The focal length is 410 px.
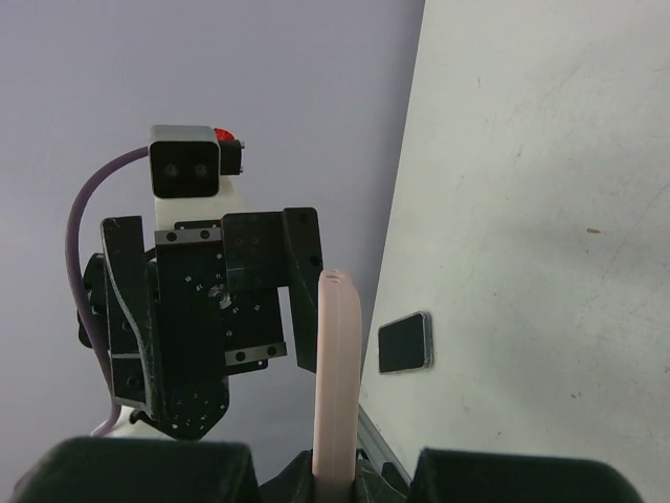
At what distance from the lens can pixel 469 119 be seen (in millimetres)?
477

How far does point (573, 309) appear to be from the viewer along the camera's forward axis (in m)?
0.323

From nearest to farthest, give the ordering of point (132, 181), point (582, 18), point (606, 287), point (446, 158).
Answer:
1. point (606, 287)
2. point (582, 18)
3. point (446, 158)
4. point (132, 181)

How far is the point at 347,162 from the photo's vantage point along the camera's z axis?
2.326 feet

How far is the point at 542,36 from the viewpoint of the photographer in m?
0.378

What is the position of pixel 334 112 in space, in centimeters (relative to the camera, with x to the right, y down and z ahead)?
(0.3, -22.8, 68.4)

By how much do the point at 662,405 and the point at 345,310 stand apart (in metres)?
0.276

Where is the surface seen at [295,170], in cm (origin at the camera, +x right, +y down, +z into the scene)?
(-6.2, -13.3, 68.6)

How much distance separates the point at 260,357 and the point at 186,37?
537 mm

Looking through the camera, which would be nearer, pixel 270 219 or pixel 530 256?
pixel 270 219

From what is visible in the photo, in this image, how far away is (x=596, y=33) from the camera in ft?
1.065

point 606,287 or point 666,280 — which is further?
point 606,287

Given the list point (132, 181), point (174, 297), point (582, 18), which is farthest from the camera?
point (132, 181)

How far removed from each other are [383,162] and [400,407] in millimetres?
403

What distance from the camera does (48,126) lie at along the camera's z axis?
568mm

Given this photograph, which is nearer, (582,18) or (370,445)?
(582,18)

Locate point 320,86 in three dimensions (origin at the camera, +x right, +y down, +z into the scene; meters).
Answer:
(-0.020, -0.266, 0.668)

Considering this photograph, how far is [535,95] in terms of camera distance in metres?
0.380

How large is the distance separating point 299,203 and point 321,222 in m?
0.052

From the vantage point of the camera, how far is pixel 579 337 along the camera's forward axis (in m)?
0.315

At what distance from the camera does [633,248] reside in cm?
28.1

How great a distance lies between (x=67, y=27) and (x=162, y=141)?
470 millimetres

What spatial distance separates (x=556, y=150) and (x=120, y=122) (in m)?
0.565
